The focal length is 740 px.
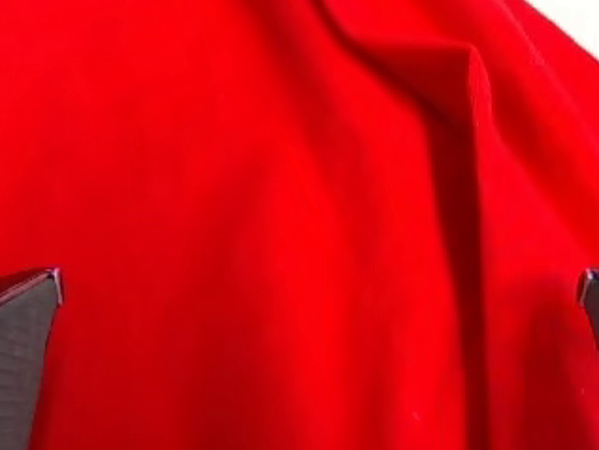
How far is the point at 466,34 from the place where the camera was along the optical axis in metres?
0.14

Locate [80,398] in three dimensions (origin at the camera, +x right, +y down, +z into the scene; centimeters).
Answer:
(-3.1, 2.4, 10.4)

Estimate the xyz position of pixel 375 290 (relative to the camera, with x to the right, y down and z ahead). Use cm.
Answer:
(1.2, 1.0, 11.5)

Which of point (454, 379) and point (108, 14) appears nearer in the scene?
point (454, 379)

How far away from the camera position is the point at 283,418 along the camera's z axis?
0.10 meters

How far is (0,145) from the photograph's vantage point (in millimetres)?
129

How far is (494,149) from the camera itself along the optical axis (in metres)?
0.13

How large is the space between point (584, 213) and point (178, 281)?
6.7 cm

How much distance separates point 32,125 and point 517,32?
0.09 meters

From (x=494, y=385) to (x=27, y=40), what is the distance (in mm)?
108

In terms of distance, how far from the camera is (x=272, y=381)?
0.349 feet

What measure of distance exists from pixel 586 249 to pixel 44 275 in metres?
0.08

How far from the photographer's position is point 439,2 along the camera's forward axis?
148mm

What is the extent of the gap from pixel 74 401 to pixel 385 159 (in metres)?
0.06

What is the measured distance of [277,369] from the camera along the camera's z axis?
0.11 m

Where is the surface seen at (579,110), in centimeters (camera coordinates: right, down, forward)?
(5.4, -2.3, 14.5)

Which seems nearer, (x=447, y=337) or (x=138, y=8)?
(x=447, y=337)

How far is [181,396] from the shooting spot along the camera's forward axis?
107mm

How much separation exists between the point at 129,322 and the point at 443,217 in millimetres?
53

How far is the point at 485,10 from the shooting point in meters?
0.14

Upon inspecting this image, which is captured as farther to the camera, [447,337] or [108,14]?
[108,14]
